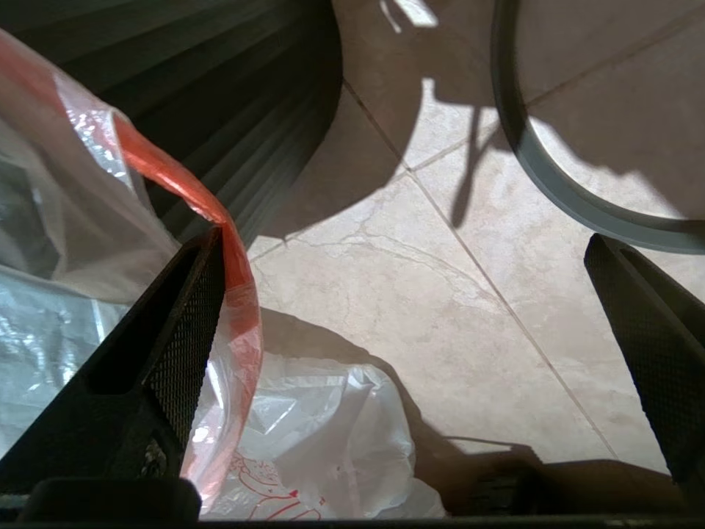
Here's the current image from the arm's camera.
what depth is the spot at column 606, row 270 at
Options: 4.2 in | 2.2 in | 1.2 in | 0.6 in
4.2 in

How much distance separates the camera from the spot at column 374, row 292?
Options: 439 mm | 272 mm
439 mm

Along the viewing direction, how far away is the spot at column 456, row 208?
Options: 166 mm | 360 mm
360 mm

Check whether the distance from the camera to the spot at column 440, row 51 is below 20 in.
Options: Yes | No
Yes

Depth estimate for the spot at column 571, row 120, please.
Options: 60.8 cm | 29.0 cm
29.0 cm

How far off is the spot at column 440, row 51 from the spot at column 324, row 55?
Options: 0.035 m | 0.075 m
0.075 m

